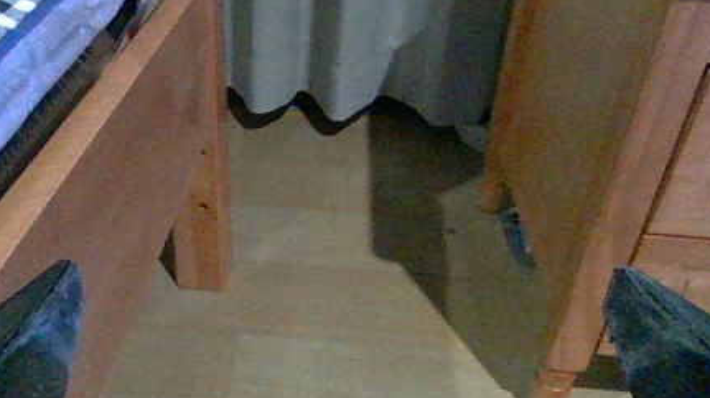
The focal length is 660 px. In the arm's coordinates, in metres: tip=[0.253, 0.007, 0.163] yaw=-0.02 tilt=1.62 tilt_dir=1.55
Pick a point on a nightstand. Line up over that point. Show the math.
Nightstand: at (646, 43)
Going straight down, the gripper lands: below the picture
Gap right in the picture ≈ 0.249 m
Gap up in the picture ≈ 0.359 m
Picture right, in the arm's axes = (cos(yaw), sin(yaw)) = (cos(-0.02), sin(-0.02)) = (1.000, -0.020)
Picture up, in the arm's axes = (-sin(yaw), cos(yaw)) = (0.020, 1.000)
Move = gap right · picture right + gap up · picture up = 0.249 · (1.000, -0.020) + 0.359 · (0.020, 1.000) = (0.256, 0.354) m
Goal = tip + move = (0.253, 0.007) + (0.256, 0.354) = (0.509, 0.361) m
Distance to move = √(0.256² + 0.354²) = 0.437 m
Lined up before moving (within 0.02 m)? 0.437 ≥ 0.02, so no
